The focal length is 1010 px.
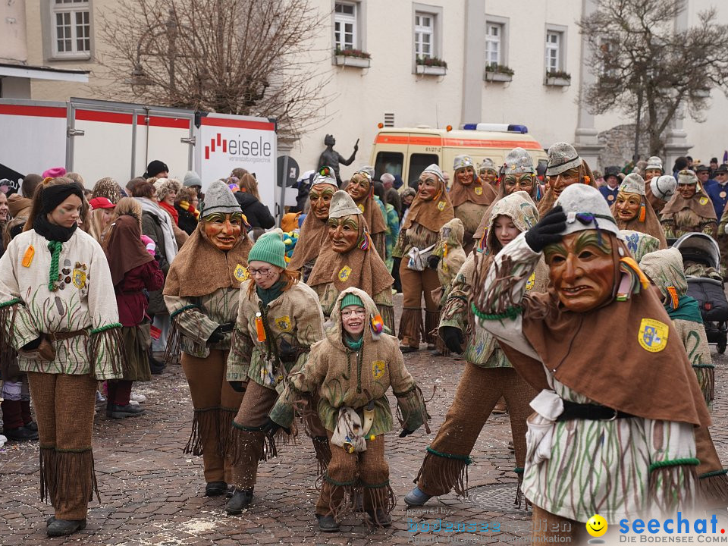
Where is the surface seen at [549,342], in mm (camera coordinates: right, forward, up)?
(696, 3811, -260)

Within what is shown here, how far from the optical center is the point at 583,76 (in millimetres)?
30341

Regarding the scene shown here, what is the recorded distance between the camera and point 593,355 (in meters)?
3.66

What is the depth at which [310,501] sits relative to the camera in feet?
20.6

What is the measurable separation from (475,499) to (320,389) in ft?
4.39

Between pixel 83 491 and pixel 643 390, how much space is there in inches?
135

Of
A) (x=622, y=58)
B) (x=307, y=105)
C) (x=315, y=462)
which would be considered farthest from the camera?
(x=622, y=58)

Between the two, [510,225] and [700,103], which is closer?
[510,225]

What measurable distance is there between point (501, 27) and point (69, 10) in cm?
1171

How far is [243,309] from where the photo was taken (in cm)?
602

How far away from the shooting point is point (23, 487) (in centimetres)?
664

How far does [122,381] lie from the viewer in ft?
28.0

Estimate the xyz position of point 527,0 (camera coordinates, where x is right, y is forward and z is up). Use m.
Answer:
(4.61, 28.63, 7.69)

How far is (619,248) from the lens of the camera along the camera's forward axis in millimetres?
3786

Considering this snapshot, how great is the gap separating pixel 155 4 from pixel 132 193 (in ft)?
36.9

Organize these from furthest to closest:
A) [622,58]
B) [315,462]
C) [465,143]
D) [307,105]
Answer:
[622,58] > [307,105] > [465,143] > [315,462]

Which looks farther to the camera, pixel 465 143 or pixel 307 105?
pixel 307 105

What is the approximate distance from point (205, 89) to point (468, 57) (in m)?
10.3

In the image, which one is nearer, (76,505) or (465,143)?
(76,505)

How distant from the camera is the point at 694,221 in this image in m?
13.4

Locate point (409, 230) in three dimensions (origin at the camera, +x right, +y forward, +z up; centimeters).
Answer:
(51, 1146, 48)

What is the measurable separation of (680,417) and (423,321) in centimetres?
818

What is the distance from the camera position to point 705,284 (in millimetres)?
10313
